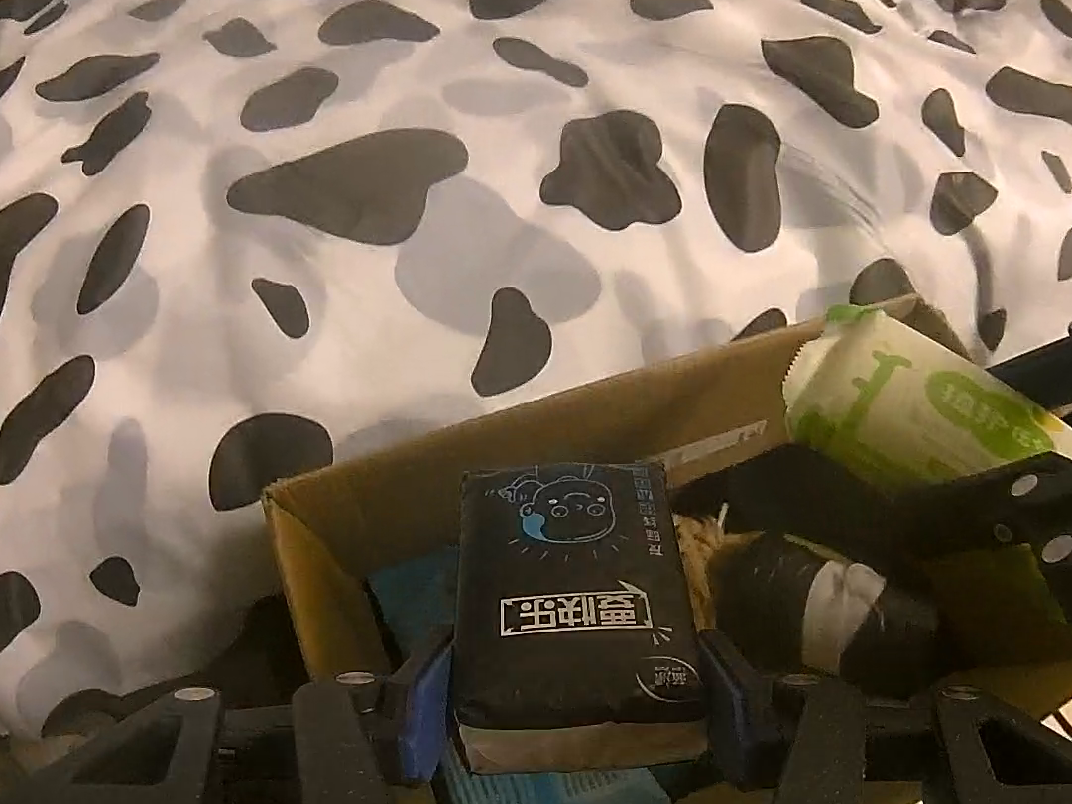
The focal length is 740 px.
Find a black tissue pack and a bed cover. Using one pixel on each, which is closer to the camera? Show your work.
Black tissue pack: at (573, 609), depth: about 13.9 cm
Bed cover: at (276, 178), depth: about 29.5 cm
Depths: 13.9 < 29.5
Closer: black tissue pack
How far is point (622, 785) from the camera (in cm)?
24.1
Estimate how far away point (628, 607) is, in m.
0.140
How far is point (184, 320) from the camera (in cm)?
25.8
